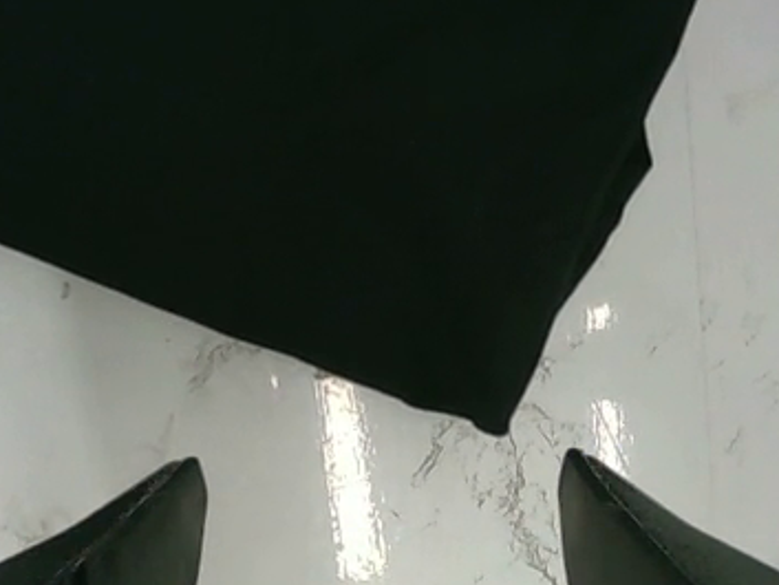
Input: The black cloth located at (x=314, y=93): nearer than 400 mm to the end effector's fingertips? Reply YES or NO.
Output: YES.
